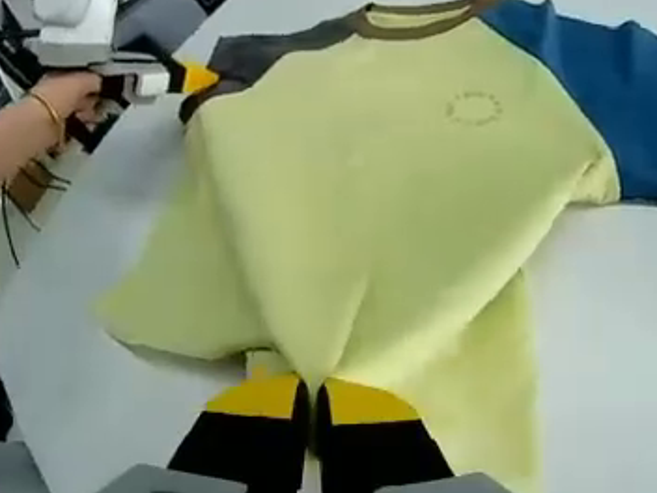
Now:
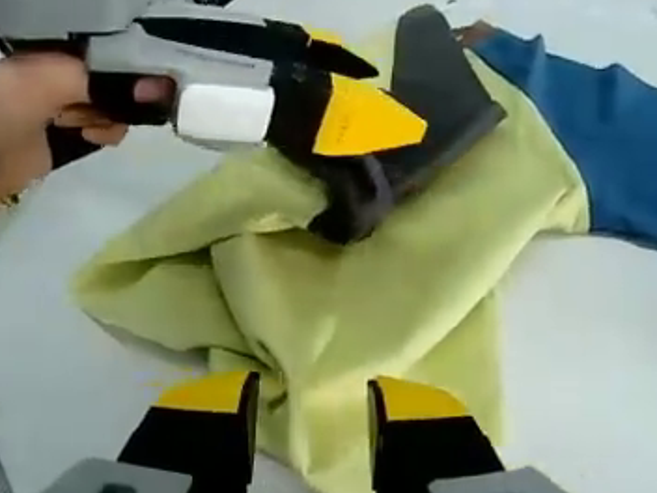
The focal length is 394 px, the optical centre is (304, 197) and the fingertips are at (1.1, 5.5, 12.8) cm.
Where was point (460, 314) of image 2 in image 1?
[488, 296]
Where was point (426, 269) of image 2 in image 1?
[450, 253]
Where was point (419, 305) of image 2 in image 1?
[443, 291]
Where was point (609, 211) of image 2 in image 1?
[638, 178]
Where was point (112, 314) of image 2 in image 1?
[137, 333]
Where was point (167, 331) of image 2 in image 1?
[195, 342]
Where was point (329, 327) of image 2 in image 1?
[349, 324]
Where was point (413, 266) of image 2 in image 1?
[436, 250]
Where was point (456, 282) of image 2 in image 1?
[481, 263]
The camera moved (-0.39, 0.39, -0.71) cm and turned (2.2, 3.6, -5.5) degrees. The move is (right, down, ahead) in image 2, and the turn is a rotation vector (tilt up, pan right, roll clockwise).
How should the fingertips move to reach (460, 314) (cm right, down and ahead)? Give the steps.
Same point in image 1: (488, 296)
Lens distortion: too large to triangulate
Depth by eye ≈ 14.8 cm
Right of the camera ≈ 6.4 cm
Down from the camera ≈ 4.8 cm
From the fingertips = (right, down, depth) - fingertips = (6.4, 4.8, 14.8) - (1.1, 5.5, 12.8) = (5.3, -0.7, 2.0) cm
Would closing now pinch that exact spot? no
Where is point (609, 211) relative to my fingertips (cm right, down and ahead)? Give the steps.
Same point in image 1: (638, 178)
Lens distortion: too large to triangulate
Depth by eye ≈ 15.1 cm
Right of the camera ≈ 15.0 cm
Down from the camera ≈ 0.7 cm
From the fingertips = (right, down, depth) - fingertips = (15.0, 0.7, 15.1) - (1.1, 5.5, 12.8) = (13.9, -4.8, 2.3) cm
Would closing now pinch that exact spot? no
